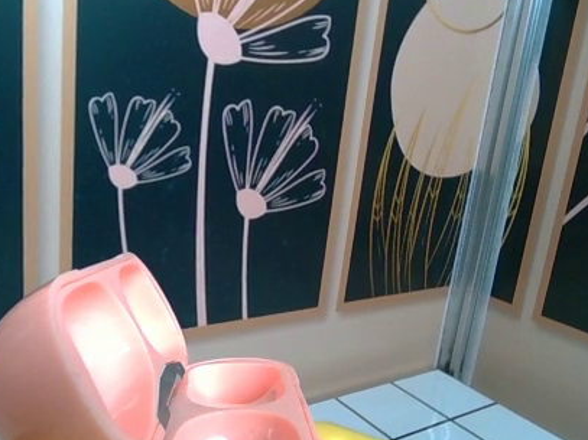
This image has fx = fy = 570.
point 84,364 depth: 0.062 m
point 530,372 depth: 0.813 m
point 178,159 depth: 0.549 m
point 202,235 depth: 0.586 m
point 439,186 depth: 0.798 m
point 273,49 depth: 0.585 m
